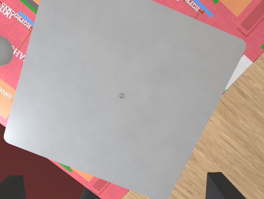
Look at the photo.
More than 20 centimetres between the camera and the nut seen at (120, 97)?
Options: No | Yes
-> Yes
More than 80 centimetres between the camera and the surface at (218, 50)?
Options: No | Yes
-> No
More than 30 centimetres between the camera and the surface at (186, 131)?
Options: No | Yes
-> Yes
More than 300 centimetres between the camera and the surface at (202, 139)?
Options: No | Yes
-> No
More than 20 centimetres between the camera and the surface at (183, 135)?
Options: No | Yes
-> Yes
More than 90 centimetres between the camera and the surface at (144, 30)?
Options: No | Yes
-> No
